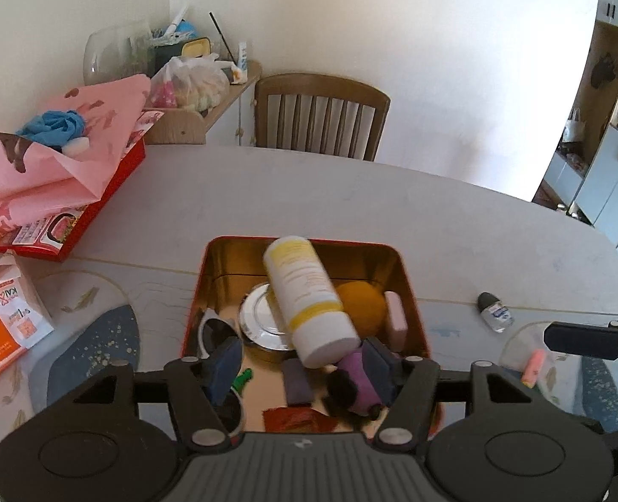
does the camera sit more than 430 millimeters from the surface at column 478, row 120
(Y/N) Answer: Y
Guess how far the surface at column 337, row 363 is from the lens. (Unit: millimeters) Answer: 229 millimeters
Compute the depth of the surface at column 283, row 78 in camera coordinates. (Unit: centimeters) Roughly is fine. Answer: 94 centimeters
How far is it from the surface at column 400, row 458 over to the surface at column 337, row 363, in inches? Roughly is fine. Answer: 7 inches
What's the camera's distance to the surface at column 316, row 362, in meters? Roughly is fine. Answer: 0.22 meters
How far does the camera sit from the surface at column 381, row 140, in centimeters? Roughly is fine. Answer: 116 centimeters
